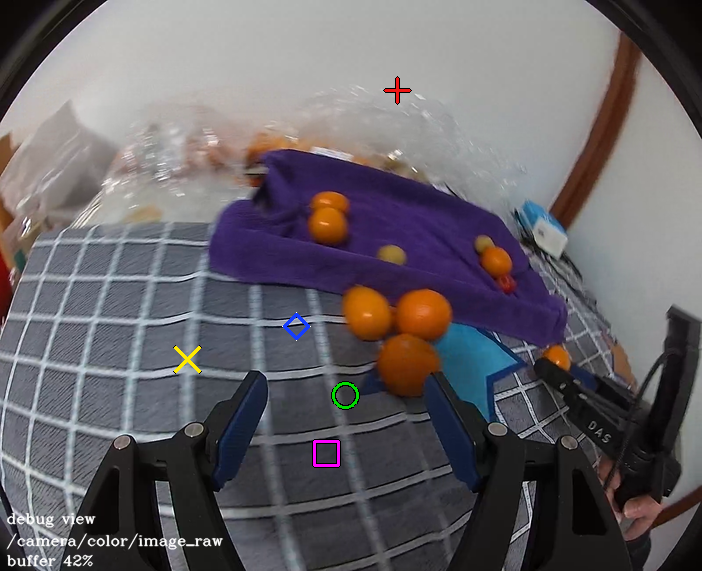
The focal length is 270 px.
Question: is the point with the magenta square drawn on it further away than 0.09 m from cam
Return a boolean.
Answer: True

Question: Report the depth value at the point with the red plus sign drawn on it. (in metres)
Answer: 0.347

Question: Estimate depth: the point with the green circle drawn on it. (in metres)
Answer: 0.154

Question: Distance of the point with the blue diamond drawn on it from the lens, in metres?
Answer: 0.177

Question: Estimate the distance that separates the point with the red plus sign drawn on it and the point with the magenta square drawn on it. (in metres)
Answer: 0.502

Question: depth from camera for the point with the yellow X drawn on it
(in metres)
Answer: 0.137

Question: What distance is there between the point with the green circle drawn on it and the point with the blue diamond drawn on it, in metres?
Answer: 0.056

